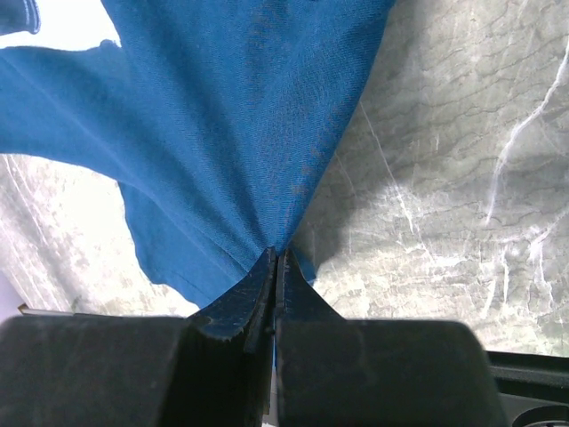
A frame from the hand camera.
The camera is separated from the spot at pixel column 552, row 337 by 168 mm.
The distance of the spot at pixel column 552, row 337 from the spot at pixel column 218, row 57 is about 222 mm.
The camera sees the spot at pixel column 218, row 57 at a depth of 189 mm.
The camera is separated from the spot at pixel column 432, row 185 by 164 mm.
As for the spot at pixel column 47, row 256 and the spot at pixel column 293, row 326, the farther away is the spot at pixel column 47, row 256.
